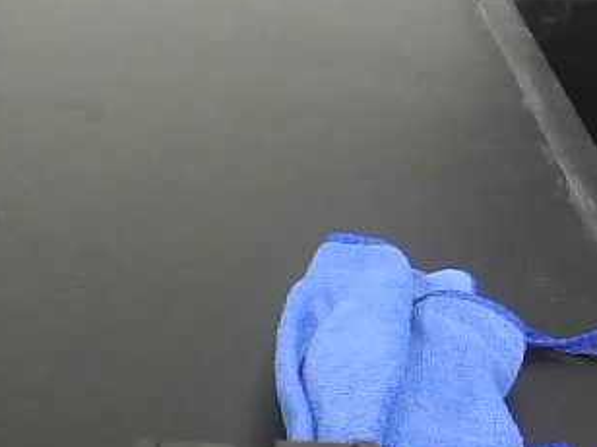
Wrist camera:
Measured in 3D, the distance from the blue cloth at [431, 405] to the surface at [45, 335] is 0.152 m.
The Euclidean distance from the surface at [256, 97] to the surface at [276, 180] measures 0.086 m.
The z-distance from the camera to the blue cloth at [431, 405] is 0.267 m.
